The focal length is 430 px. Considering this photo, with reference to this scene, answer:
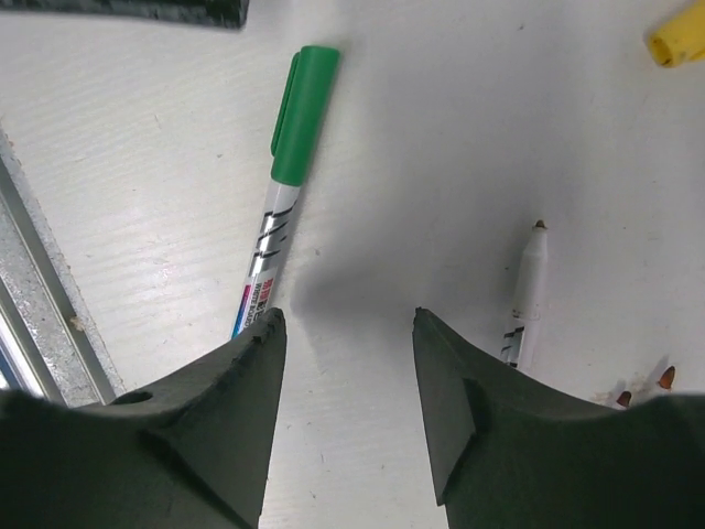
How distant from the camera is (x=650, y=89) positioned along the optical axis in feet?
0.389

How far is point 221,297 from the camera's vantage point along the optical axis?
16.5 centimetres

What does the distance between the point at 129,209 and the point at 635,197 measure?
172 millimetres

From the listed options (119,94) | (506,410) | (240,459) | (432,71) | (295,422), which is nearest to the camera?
(506,410)

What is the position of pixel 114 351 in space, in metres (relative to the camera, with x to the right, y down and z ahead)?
(-0.103, 0.036, 0.182)

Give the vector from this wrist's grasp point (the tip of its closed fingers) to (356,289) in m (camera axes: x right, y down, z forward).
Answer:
(0.002, -0.010, 0.003)

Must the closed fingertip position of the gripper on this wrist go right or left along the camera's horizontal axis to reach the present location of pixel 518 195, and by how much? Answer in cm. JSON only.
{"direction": "right", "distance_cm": 5.3}

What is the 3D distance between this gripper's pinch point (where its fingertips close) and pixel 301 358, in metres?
0.031

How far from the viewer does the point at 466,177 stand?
0.135 metres

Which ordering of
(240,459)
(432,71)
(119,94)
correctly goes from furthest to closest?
(119,94) > (432,71) > (240,459)

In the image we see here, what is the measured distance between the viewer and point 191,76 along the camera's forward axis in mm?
141

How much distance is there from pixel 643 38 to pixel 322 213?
0.105 meters

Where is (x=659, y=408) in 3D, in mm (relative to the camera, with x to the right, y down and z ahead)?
(26, 12, 36)

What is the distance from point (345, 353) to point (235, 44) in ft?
0.367

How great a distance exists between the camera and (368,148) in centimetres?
13.8

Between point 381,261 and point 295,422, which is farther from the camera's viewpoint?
point 295,422

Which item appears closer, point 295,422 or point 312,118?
point 312,118

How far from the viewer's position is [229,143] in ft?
0.478

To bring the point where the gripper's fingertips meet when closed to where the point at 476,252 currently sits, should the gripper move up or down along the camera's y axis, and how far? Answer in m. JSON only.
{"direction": "up", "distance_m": 0.022}

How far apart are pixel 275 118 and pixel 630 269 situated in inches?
4.85

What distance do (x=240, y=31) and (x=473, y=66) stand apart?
0.240ft

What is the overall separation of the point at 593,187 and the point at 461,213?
4.0cm

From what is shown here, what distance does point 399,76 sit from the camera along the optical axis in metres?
0.130

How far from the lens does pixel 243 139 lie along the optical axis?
5.69 inches

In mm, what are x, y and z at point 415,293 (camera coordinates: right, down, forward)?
(21, 9, 149)

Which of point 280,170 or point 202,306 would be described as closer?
point 280,170

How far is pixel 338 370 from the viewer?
16.4 cm
